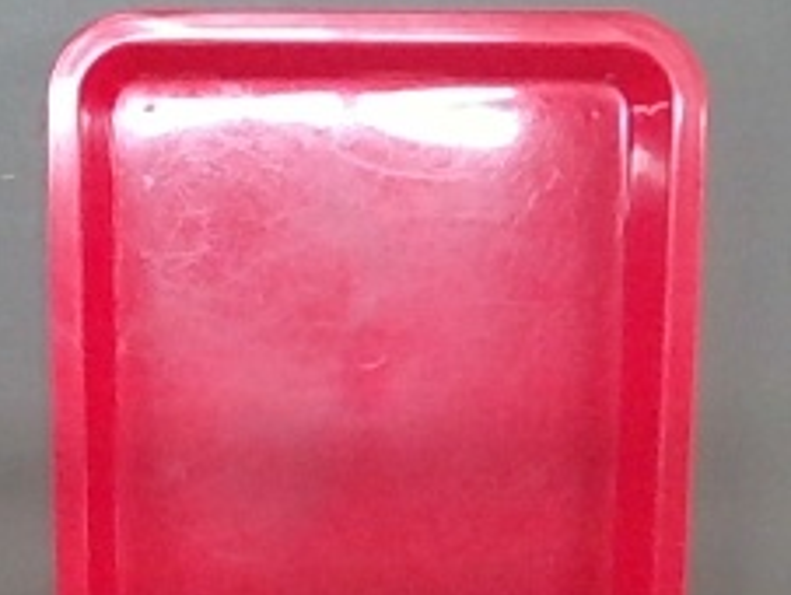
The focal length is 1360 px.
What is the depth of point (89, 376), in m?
0.558
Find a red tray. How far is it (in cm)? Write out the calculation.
Position in the image: (372, 257)
Endpoints: (54, 409), (687, 409)
Span in pixels = 687 - 54 = 633 px
Physical span ~ 25.9 cm
Distance = focal length * physical span / span in pixels = 1360 * 25.9 / 633 = 55.6 cm
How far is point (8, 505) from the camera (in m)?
0.590
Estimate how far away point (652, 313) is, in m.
0.560
